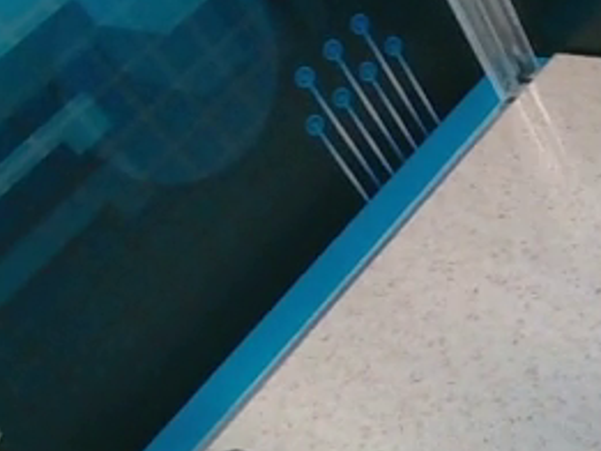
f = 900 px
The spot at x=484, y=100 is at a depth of 35.2 in.
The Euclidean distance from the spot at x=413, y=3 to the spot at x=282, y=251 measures 10.4 in.
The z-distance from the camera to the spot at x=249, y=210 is 31.7 in.
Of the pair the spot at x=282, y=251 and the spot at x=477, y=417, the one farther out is the spot at x=282, y=251.
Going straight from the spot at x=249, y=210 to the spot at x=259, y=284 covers 2.7 in.
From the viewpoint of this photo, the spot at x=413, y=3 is 33.8 in away.
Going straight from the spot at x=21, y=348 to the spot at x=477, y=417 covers 13.8 in.
